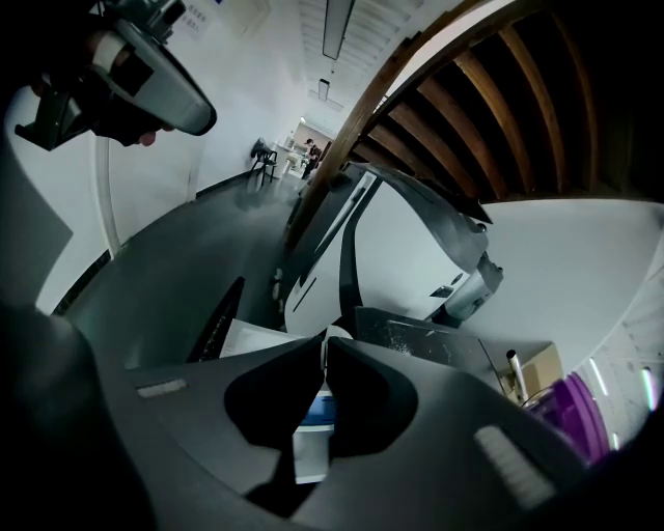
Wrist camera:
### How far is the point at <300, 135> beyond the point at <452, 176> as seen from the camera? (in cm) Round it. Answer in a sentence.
The extra depth of the point at <300, 135> over the point at <452, 176> is 272 cm.

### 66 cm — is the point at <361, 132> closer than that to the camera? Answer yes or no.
No.

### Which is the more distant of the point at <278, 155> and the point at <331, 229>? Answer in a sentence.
Out of the point at <278, 155> and the point at <331, 229>, the one further from the camera is the point at <278, 155>.

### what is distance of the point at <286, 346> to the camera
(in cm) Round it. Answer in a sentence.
From the viewpoint of this photo, the point at <286, 346> is 8 cm away.

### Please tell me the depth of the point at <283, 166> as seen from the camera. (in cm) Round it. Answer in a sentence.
Looking through the camera, the point at <283, 166> is about 335 cm away.

